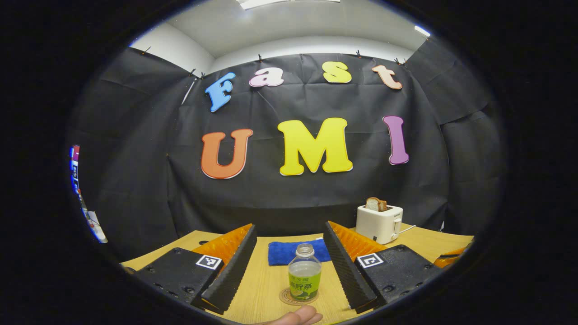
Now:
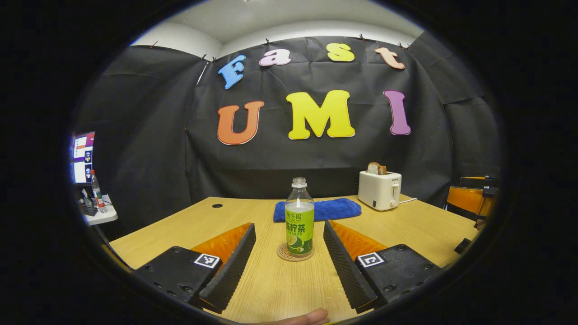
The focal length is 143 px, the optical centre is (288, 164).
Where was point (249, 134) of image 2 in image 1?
[236, 167]
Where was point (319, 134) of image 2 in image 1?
[313, 170]
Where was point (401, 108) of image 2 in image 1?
[400, 134]
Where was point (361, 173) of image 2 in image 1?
[359, 209]
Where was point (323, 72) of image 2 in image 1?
[318, 96]
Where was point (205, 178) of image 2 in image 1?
[189, 210]
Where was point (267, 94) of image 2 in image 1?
[256, 121]
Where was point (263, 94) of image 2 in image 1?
[253, 120]
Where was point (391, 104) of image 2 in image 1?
[390, 131]
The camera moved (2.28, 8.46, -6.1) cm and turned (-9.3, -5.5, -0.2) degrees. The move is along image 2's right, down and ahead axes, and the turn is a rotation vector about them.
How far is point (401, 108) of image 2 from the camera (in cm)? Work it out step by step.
Match in image 1: (400, 134)
Lens distortion: too large to triangulate
Estimated depth ≈ 53.8 cm
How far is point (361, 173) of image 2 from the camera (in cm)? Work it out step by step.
Match in image 1: (359, 209)
Lens distortion: too large to triangulate
Estimated depth ≈ 58.0 cm
